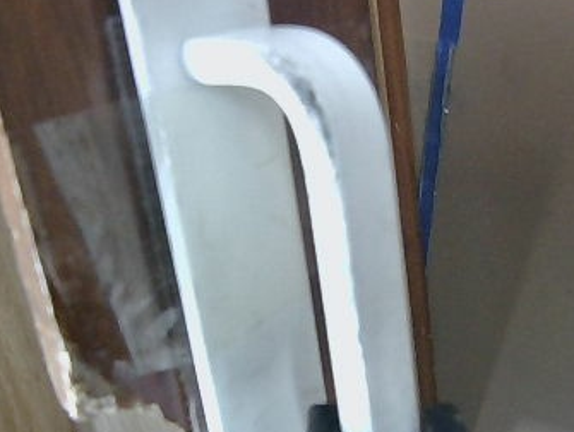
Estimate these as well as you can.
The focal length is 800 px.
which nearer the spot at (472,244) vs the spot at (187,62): spot at (187,62)
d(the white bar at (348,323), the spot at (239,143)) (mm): 35
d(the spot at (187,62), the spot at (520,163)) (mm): 194
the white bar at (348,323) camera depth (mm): 122
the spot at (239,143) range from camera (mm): 132
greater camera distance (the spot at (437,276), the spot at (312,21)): spot at (437,276)
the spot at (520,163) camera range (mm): 291
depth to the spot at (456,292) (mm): 337
